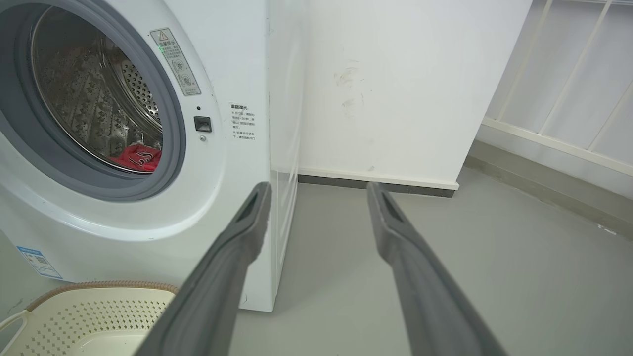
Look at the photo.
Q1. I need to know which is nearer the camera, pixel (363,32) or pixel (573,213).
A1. Pixel (363,32).

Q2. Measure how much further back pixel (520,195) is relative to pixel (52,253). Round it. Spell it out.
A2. Sixty-two centimetres.

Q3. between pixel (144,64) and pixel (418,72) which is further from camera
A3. Pixel (418,72).

